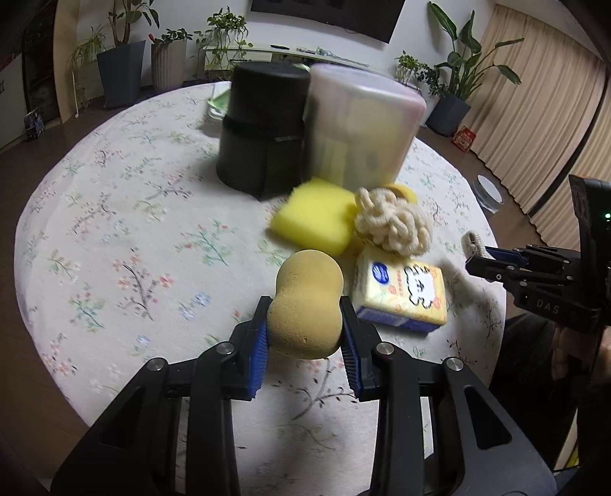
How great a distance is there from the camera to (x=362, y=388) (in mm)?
62

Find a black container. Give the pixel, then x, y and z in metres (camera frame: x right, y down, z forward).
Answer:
[260, 130], at (-0.034, -0.091, 0.172)

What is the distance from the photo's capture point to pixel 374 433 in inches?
4.15

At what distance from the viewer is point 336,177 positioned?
0.214 metres

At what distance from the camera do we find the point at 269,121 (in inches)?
6.58

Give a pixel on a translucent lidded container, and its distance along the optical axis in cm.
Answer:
[359, 125], 17.2 cm

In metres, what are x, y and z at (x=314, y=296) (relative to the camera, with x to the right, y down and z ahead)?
(0.004, 0.022, 0.098)

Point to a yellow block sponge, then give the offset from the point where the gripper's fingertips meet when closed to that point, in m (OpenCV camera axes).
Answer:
(315, 219), offset (0.009, -0.053, 0.044)

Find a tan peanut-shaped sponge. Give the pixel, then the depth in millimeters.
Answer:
(306, 305), 95 millimeters

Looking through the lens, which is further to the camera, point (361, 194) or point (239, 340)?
point (361, 194)

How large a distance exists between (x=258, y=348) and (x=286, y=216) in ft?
0.360

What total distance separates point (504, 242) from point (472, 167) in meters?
1.022

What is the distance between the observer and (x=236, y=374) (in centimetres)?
6.7

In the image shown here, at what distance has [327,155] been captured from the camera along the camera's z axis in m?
0.199

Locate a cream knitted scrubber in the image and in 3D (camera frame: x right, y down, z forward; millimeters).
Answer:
(393, 221), at (57, -14, 142)

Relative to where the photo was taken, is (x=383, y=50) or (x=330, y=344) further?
(x=383, y=50)

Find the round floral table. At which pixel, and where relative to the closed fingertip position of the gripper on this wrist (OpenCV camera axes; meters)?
(115, 228), offset (-0.160, -0.048, 0.023)

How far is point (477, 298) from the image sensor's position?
197 millimetres

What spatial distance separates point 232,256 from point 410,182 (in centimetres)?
26.2

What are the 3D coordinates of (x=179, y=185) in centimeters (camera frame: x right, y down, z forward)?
(-11.8, -5.6, 19.9)

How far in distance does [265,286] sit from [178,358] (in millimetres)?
77

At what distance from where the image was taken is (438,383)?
5.9cm

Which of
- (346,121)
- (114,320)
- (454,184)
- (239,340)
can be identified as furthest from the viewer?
(454,184)
